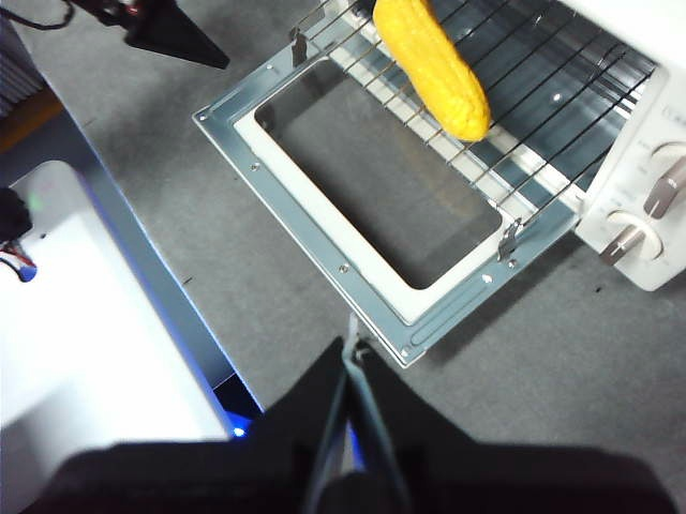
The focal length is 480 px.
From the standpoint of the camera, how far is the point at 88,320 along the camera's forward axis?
42.5 cm

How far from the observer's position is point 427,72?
32.2 cm

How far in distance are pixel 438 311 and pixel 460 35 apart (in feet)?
0.887

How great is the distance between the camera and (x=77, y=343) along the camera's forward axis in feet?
1.375

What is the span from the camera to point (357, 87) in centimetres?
46.4

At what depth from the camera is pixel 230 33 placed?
20.14 inches

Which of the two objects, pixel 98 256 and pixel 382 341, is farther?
pixel 98 256

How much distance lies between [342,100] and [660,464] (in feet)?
1.261

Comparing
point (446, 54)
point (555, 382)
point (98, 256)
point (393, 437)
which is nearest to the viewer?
point (393, 437)

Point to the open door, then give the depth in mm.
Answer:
(322, 214), 382 mm

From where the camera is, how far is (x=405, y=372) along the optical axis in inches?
14.41

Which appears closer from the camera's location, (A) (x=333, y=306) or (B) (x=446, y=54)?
(B) (x=446, y=54)

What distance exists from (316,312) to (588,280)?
0.211 meters

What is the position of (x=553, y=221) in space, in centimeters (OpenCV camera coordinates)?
(14.5, -2.5, 34.9)

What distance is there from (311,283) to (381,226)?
0.076 metres

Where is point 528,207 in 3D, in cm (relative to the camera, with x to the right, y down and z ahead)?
(12.8, -3.5, 35.0)

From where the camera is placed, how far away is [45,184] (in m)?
0.484

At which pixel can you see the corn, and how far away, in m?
(431, 66), 0.321 m

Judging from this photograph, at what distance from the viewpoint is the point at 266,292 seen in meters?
0.408
